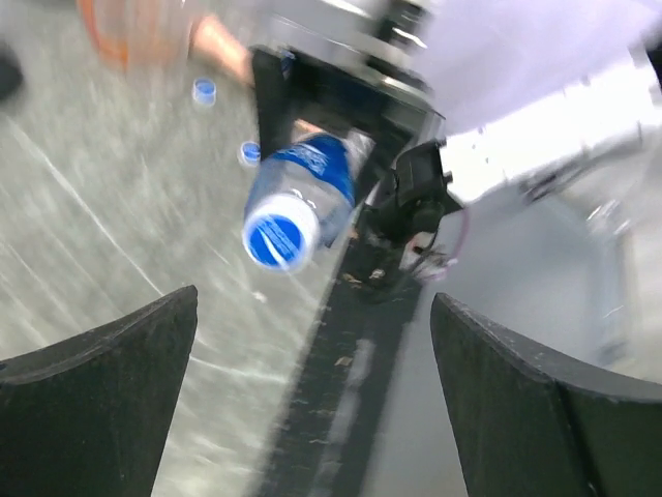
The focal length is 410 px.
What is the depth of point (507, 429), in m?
0.084
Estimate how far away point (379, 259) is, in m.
0.536
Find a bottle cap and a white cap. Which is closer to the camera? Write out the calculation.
Bottle cap: pixel (203, 85), depth: about 52.5 cm
White cap: pixel (281, 230), depth: about 17.2 cm
Depths: 17.2 < 52.5
Closer to the camera: white cap
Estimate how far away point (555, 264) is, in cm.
72.7
